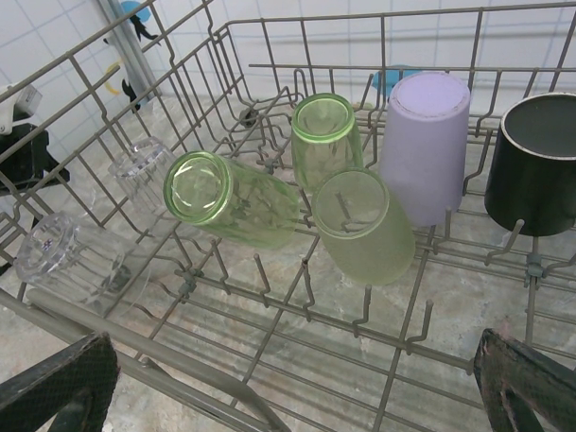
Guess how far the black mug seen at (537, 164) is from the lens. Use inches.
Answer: 11.0 inches
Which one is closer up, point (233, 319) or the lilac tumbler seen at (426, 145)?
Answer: The lilac tumbler seen at (426, 145)
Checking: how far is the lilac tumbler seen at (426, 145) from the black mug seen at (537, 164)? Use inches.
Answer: 3.2 inches
